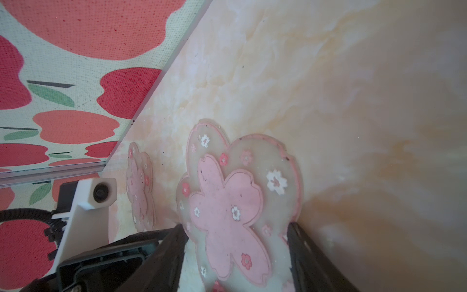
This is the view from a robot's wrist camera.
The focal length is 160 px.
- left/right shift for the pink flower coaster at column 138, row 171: left by 16.7 cm
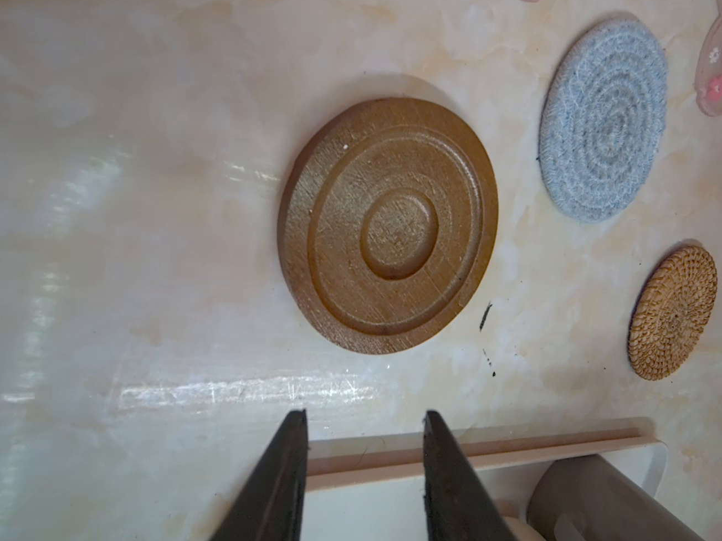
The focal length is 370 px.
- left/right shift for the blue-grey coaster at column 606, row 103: right by 14.1 cm
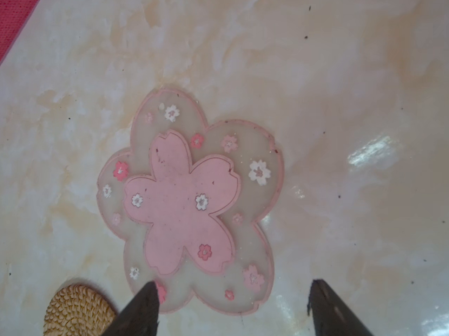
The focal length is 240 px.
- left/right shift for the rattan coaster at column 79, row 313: left by 13.2 cm
